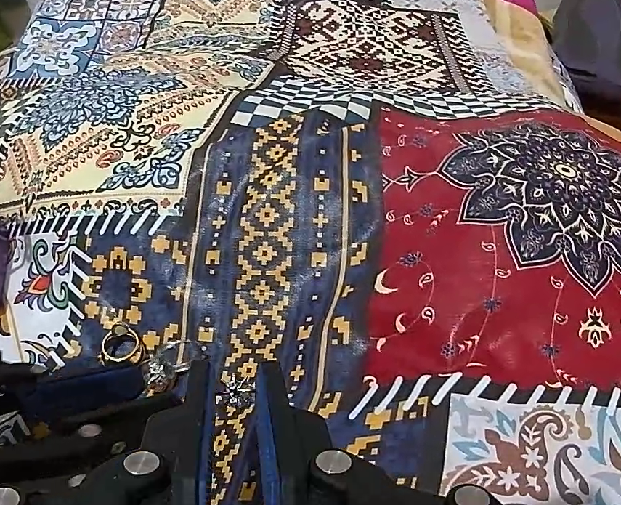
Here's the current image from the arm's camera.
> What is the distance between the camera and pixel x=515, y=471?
Somewhere near 10.4cm.
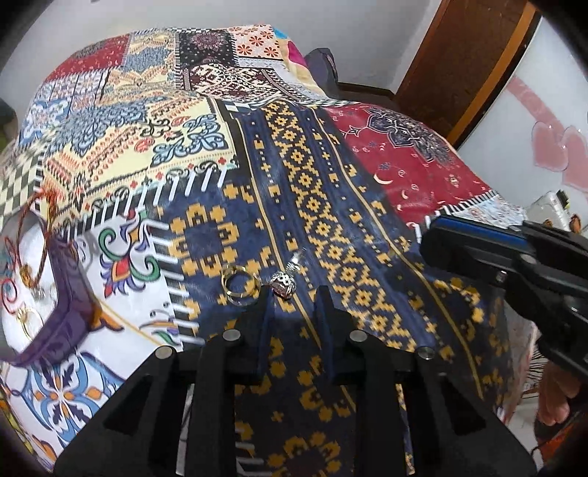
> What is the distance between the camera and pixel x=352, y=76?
Somewhere near 145.3cm.
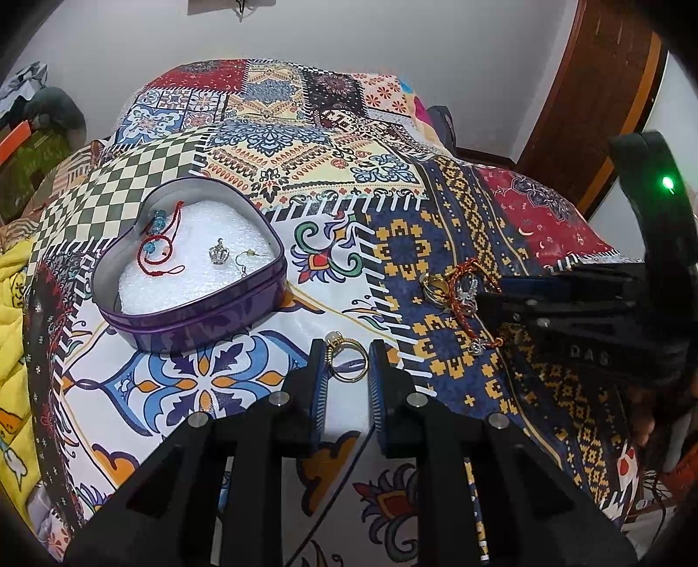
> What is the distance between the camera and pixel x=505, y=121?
Somewhere near 148.3cm.
